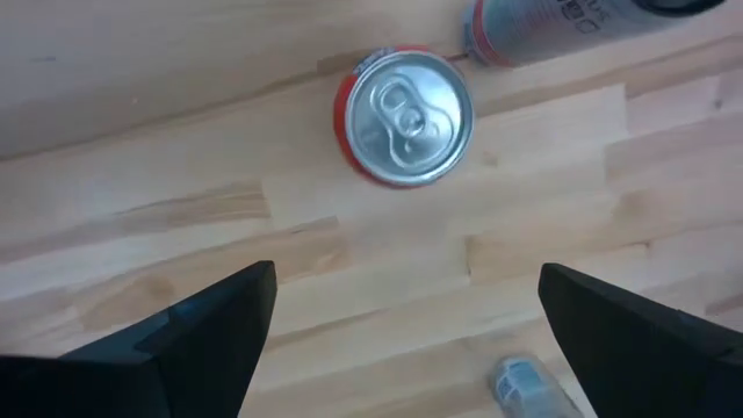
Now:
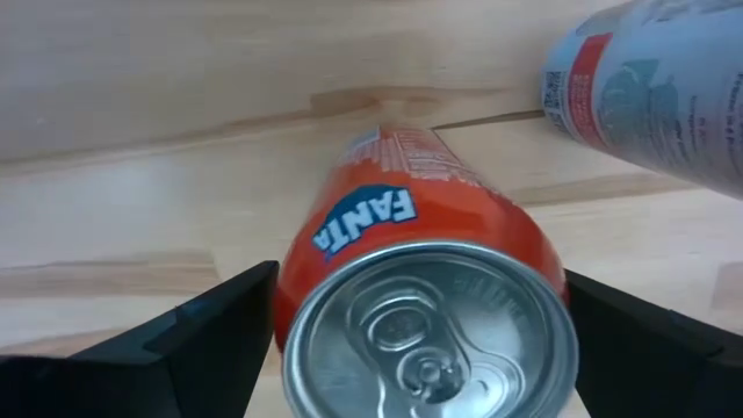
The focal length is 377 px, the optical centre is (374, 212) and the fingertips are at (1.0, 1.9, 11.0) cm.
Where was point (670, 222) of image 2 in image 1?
[565, 119]
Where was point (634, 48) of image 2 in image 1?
out of view
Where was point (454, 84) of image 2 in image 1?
[408, 42]
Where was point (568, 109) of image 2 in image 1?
[475, 40]
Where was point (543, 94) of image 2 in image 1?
[464, 39]
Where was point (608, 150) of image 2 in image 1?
[501, 58]
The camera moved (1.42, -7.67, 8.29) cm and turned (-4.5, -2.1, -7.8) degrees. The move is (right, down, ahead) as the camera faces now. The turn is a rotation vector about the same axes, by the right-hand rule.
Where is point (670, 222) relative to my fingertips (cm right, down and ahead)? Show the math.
Same point in image 1: (565, 119)
Lens distortion: small
With the camera's turn undone = (565, 119) rotated by (4.5, 2.1, 7.8) degrees = (600, 114)
Disparity in y = 114 - 222 = -108 px
Pixels from centre = 114 - 212 = -98 px
Depth = (focal length * move down - pixels from centre * move ahead) / disparity = (377 * (-7.67) - (-98) * 8.29) / (-108) = (-2891.59 - (-812.42)) / (-108) = -2079.17 / (-108) = 19.3 cm
Right of the camera = (x - centre x) * depth / focal length = (670 - 374) * 19.3 / 377 = 15.2 cm
Down from the camera = (y - centre y) * depth / focal length = (222 - 212) * 19.3 / 377 = 0.5 cm
From the fingertips = (right, down, depth) - fingertips = (15.2, 0.5, 19.3) - (1.0, 1.9, 11.0) = (14.2, -1.4, 8.3) cm
Between the fingers? no
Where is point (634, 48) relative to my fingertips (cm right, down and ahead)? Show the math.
Same point in image 1: out of view, so can't triangulate
Estimated depth ≈ 10.6 cm
Right of the camera = (x - centre x) * depth / focal length = (634 - 374) * 10.6 / 377 = 7.3 cm
Down from the camera = (y - centre y) * depth / focal length = (48 - 212) * 10.6 / 377 = -4.6 cm
From the fingertips = (right, down, depth) - fingertips = (7.3, -4.6, 10.6) - (1.0, 1.9, 11.0) = (6.3, -6.5, -0.4) cm
Between the fingers? no
